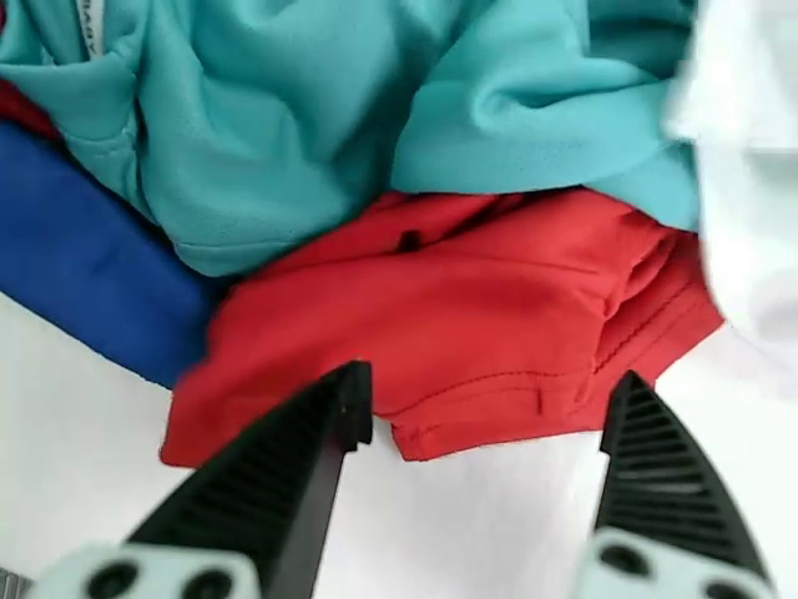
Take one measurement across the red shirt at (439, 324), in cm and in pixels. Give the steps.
Actual span ≈ 14.4 cm
Edges: (208, 332), (719, 316)
Span in pixels = √((719 − 208)² + (332 − 316)²) = 511 px
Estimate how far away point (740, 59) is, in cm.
13.0
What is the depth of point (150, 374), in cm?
17.2
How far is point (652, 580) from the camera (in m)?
0.071
